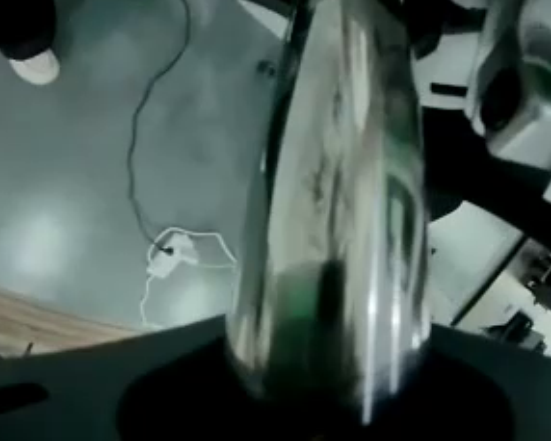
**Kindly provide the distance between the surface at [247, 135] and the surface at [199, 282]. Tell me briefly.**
The surface at [247, 135] and the surface at [199, 282] are 76.4 centimeters apart.

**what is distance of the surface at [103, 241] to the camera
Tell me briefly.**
The range from the camera to the surface at [103, 241] is 116.4 centimeters.

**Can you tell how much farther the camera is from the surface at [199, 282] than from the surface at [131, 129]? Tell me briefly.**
The depth of the surface at [199, 282] exceeds that of the surface at [131, 129] by 50.2 centimeters.

